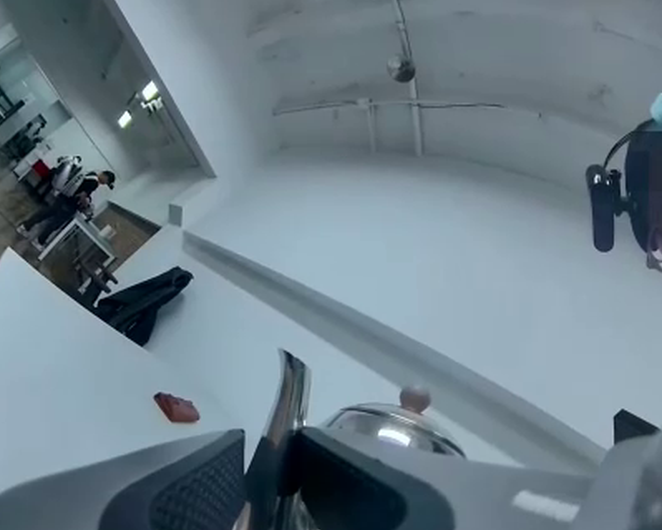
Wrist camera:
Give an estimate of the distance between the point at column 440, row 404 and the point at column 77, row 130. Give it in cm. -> 683 cm
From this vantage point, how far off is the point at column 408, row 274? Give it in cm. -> 116 cm
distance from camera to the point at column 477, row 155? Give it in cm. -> 171 cm
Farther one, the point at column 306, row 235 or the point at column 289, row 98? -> The point at column 289, row 98
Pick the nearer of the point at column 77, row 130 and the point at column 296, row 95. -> The point at column 296, row 95
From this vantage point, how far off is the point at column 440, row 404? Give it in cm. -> 86 cm
